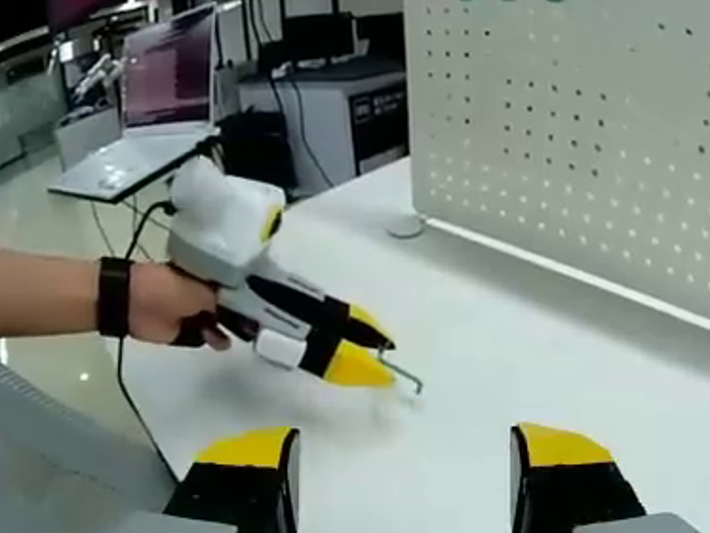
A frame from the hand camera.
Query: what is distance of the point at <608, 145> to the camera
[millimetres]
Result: 315 millimetres
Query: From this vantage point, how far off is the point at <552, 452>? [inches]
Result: 3.2 inches
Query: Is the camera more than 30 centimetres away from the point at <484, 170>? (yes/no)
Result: Yes
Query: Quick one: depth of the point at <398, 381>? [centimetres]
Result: 32.6 centimetres
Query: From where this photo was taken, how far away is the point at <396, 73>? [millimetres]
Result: 2338 millimetres
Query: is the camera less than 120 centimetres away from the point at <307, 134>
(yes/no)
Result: No
